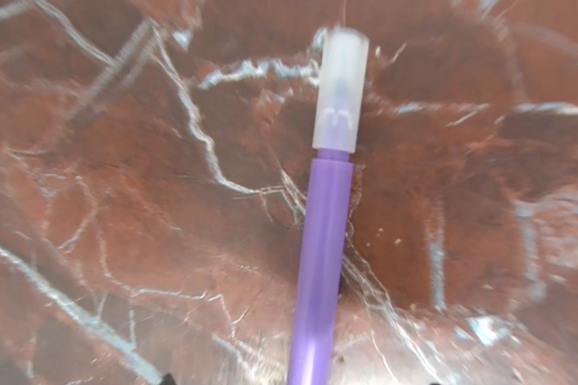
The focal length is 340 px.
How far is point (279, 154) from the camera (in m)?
0.131
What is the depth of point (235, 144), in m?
0.135
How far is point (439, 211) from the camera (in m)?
0.121
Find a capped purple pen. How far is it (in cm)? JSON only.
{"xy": [318, 252], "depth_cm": 11.9}
